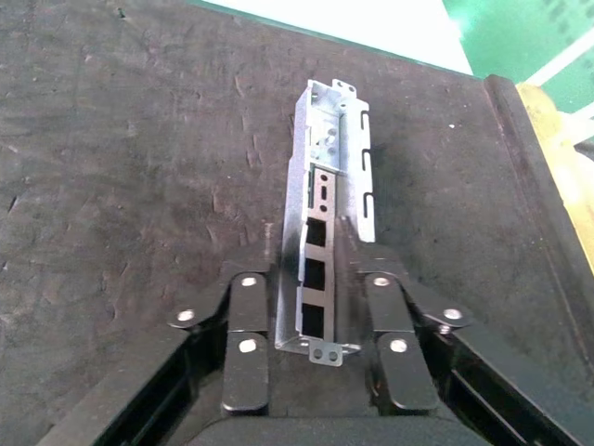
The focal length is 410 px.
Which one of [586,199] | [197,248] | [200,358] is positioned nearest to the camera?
[200,358]

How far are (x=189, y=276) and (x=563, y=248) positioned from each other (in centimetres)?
23.1

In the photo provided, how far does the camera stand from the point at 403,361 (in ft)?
0.289

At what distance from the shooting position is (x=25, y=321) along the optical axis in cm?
12.4

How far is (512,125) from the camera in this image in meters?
0.285

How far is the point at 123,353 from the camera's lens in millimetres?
132

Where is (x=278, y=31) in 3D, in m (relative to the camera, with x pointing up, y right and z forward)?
(0.111, -0.011, 0.234)

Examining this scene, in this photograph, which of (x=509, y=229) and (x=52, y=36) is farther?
(x=509, y=229)

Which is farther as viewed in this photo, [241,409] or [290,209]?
[290,209]

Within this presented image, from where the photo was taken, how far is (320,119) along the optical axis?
0.203m

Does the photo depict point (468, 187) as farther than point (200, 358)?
Yes

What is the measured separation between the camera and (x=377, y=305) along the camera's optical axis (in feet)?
0.353

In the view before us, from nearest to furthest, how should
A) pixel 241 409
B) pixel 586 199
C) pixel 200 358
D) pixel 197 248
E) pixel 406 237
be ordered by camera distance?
pixel 241 409
pixel 200 358
pixel 197 248
pixel 406 237
pixel 586 199

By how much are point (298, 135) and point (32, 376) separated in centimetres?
14.0

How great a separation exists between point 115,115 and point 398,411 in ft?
0.507

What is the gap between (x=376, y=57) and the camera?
26.3cm

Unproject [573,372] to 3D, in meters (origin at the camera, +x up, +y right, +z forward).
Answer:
(-0.082, 0.151, 0.223)

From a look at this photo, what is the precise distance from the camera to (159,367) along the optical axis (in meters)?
0.085

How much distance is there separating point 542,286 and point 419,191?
94mm

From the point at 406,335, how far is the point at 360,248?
1.98 inches

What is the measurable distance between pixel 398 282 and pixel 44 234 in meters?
0.120

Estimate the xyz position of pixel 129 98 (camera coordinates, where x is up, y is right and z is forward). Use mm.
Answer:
(54, -73, 173)

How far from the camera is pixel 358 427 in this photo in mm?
67
